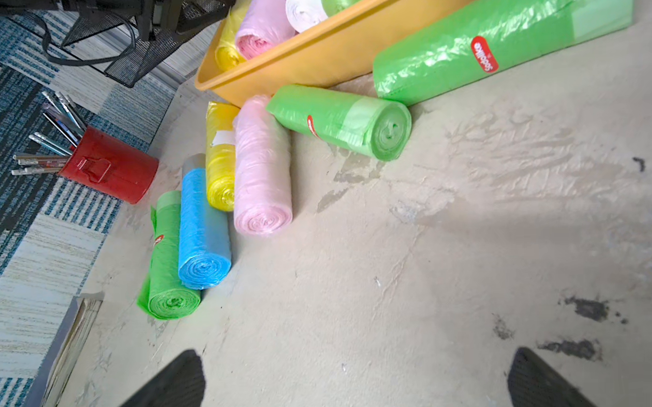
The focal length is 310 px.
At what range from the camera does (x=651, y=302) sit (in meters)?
0.119

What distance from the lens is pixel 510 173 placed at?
0.584 ft

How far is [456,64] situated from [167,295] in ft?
1.043

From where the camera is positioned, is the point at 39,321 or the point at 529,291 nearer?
the point at 529,291

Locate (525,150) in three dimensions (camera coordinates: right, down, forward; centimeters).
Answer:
(11.9, -3.0, 17.8)

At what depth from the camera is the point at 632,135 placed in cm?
14.5

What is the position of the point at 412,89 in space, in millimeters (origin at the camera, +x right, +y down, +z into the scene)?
(63, -77, 222)

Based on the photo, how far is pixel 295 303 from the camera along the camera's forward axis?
254 mm

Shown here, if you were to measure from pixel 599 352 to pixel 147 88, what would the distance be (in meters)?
0.915

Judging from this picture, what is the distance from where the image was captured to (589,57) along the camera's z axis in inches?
6.75

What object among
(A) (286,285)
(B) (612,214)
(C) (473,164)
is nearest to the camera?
(B) (612,214)

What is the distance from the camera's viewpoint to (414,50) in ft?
0.688

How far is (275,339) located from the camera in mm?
251

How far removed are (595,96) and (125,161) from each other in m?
0.653

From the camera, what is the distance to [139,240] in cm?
53.3

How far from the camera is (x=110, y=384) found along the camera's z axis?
1.326 ft

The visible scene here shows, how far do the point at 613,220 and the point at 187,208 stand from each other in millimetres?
353

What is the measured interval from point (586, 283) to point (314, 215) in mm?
197

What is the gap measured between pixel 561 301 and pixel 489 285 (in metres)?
0.033

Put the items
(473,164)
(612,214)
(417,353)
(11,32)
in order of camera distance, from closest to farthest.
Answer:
(612,214) → (417,353) → (473,164) → (11,32)

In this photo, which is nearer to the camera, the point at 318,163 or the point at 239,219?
the point at 239,219

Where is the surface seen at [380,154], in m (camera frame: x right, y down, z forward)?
(0.041, -0.034, 0.229)

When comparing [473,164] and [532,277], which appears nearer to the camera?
[532,277]
